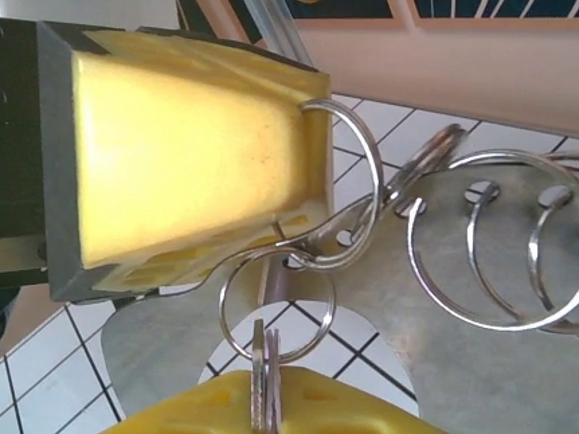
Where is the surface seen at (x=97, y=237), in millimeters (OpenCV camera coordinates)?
(-30, 3, 82)

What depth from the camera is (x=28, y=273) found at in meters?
0.135

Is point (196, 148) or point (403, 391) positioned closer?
point (196, 148)

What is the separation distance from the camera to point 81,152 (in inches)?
3.18

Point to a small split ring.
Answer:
(223, 313)

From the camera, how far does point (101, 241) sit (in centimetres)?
8.2

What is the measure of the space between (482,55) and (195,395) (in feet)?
1.897

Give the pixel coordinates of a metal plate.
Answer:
(511, 388)

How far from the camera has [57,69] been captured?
0.292 feet

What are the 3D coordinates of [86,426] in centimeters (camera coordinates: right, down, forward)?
(-20.6, 21.2, 52.8)

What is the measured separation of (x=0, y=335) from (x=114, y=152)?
18.3 cm

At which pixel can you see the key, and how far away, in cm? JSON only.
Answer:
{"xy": [262, 363], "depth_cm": 8.1}

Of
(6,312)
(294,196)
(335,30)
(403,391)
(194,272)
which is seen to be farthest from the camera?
(335,30)

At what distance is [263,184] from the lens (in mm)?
75

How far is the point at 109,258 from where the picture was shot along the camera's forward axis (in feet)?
0.271

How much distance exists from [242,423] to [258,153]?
37 millimetres

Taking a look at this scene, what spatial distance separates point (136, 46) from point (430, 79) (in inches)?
24.42

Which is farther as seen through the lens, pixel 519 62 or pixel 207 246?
pixel 519 62

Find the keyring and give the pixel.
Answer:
(375,179)

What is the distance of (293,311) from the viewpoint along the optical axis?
524 mm

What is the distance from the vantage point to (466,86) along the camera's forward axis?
62.3 cm
